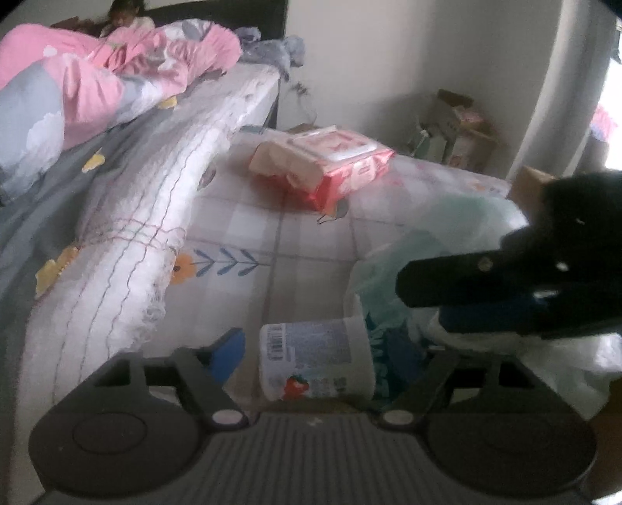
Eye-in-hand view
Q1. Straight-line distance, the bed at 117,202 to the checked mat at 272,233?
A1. Approximately 0.158 m

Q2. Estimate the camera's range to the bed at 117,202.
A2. Approximately 0.208 m

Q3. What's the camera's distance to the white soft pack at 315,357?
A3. Approximately 0.155 m

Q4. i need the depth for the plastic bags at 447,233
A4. Approximately 0.190 m

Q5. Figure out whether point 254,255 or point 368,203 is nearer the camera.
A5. Point 254,255

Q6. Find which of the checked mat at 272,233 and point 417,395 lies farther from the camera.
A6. The checked mat at 272,233

